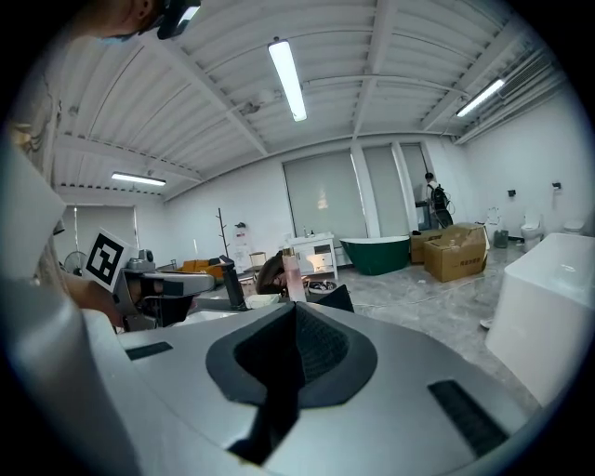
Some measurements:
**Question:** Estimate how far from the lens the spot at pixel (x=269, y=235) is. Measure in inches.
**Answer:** 123.1 inches or so.

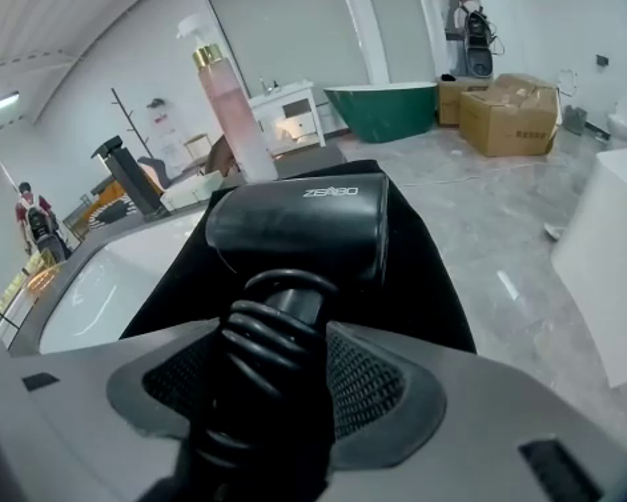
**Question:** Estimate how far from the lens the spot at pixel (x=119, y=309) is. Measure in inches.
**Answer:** 11.3 inches or so.

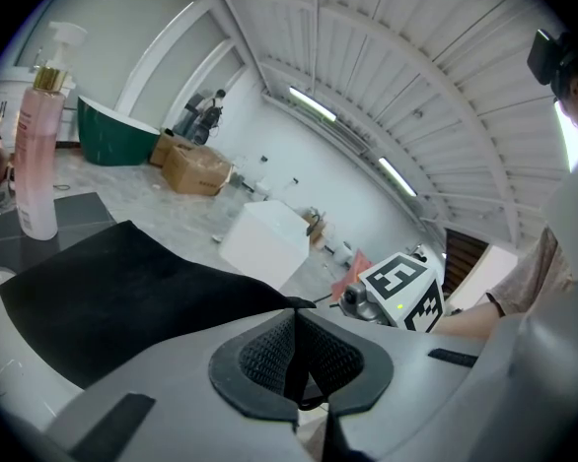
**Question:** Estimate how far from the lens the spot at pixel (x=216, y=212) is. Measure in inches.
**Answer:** 82.5 inches or so.

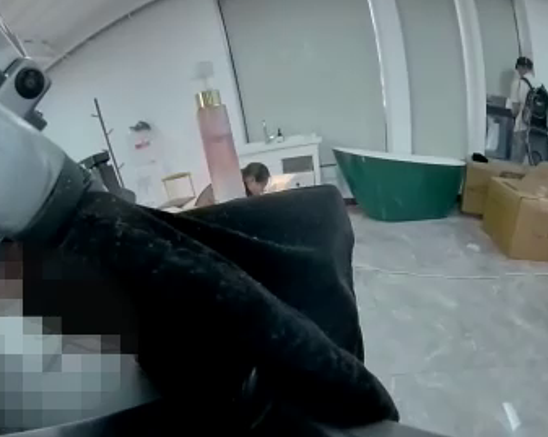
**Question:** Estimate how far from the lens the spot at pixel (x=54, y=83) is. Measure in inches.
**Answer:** 104.3 inches or so.

